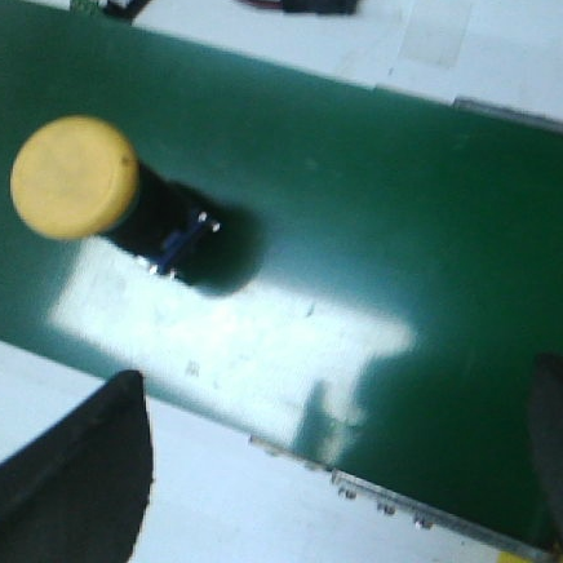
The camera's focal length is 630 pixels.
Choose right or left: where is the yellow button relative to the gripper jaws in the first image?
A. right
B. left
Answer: B
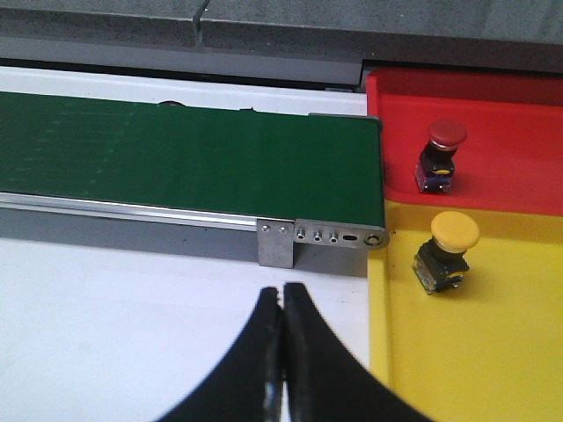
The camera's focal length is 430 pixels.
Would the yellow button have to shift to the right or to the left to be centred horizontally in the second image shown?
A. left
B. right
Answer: A
